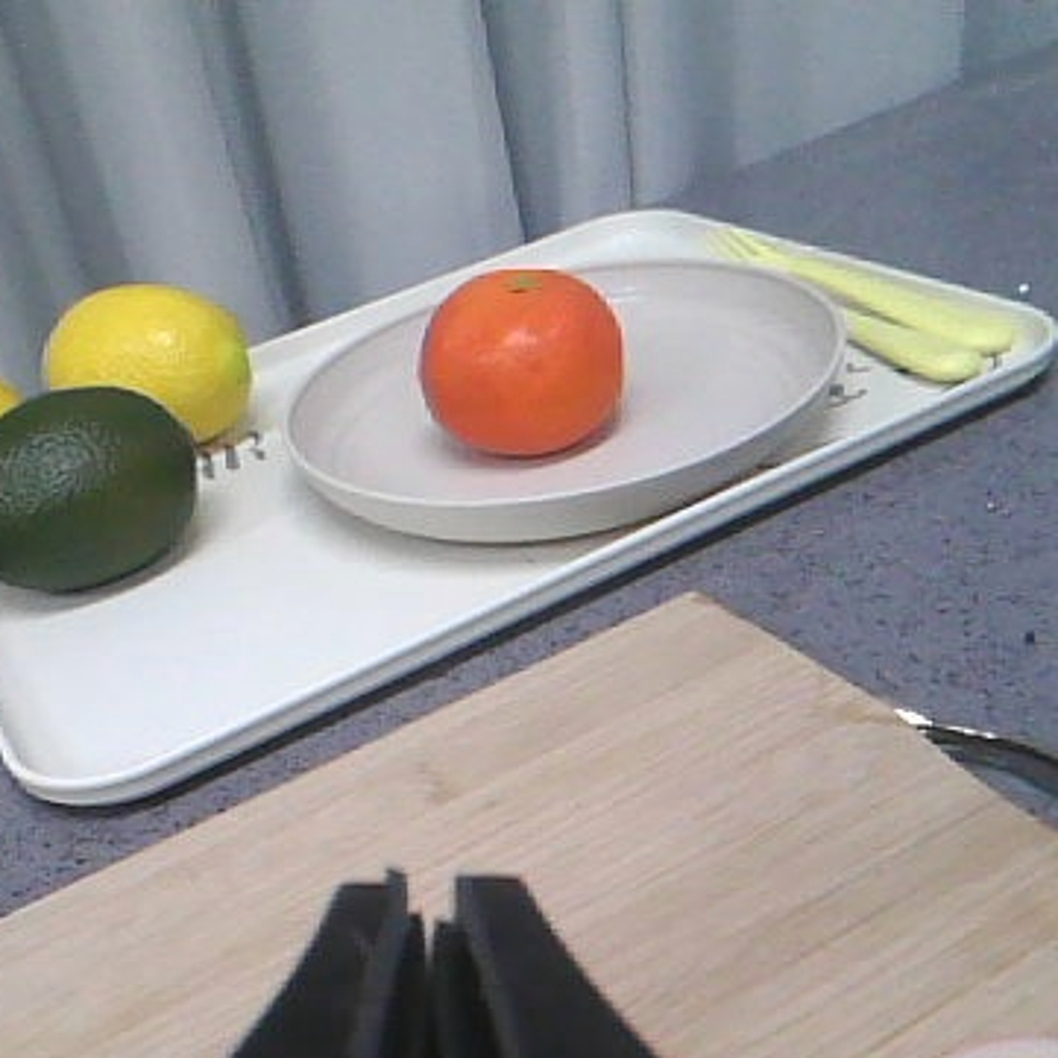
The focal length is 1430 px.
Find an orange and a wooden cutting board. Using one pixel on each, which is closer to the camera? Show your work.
Orange: at (520, 359), depth ≈ 47.3 cm
Wooden cutting board: at (792, 892), depth ≈ 29.2 cm
Compare the depths: 29.2 < 47.3
Answer: wooden cutting board
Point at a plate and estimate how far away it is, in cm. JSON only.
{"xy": [734, 350], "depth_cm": 54.6}
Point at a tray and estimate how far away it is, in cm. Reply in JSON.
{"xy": [291, 608], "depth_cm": 45.9}
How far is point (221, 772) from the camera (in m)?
0.395
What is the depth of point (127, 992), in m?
0.307
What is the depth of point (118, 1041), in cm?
29.6
